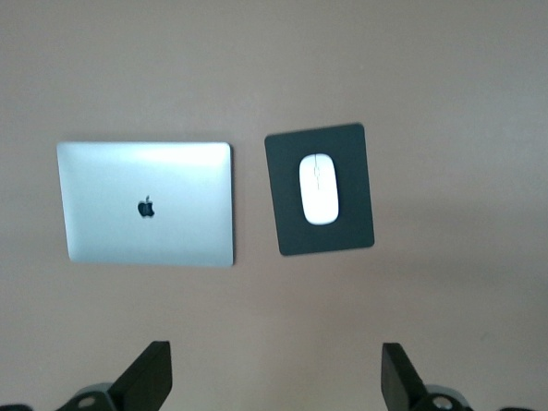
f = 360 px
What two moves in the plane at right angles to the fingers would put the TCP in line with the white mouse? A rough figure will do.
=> right by 4 centimeters and up by 12 centimeters
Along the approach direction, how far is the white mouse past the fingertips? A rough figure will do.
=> approx. 42 centimeters
